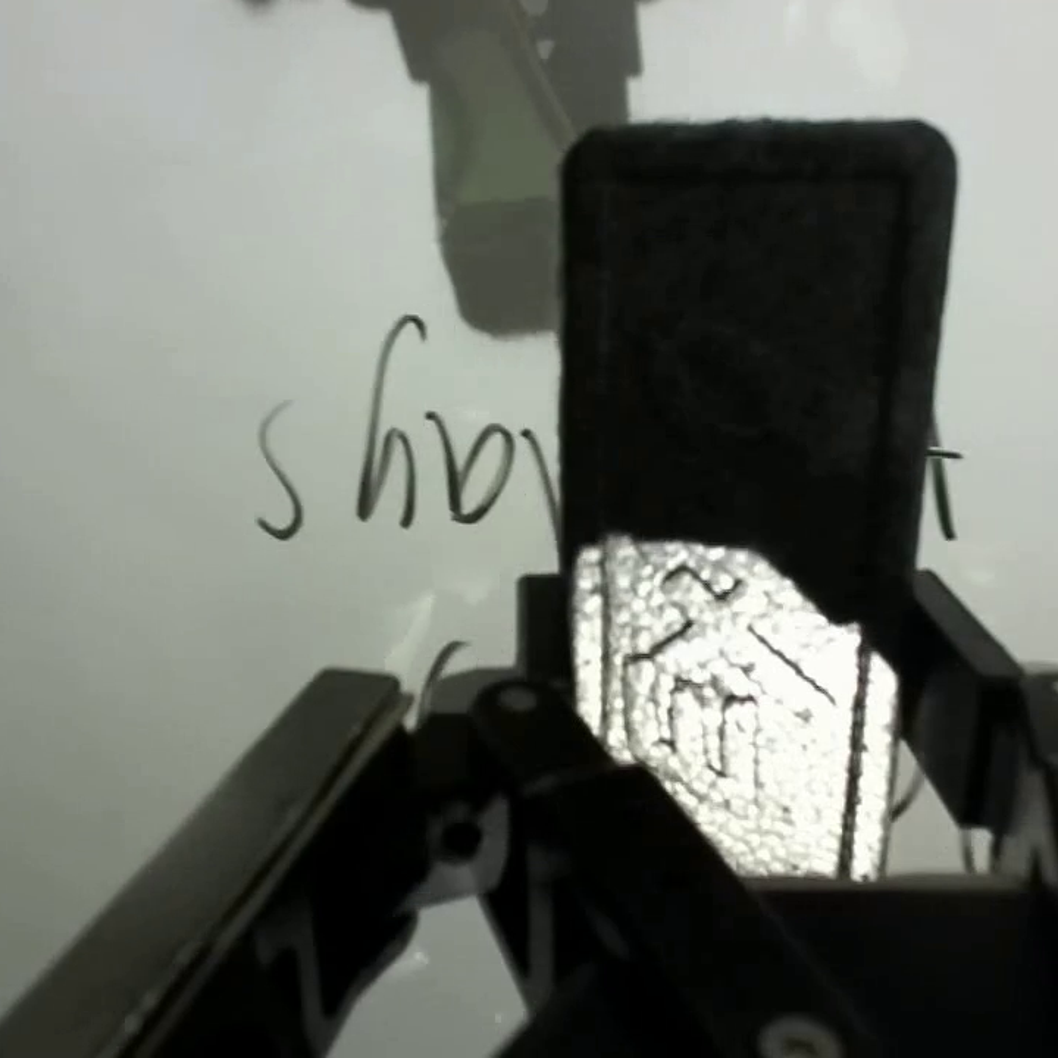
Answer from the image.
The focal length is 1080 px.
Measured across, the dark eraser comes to 49 millimetres.
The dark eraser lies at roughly 139 millimetres from the camera.
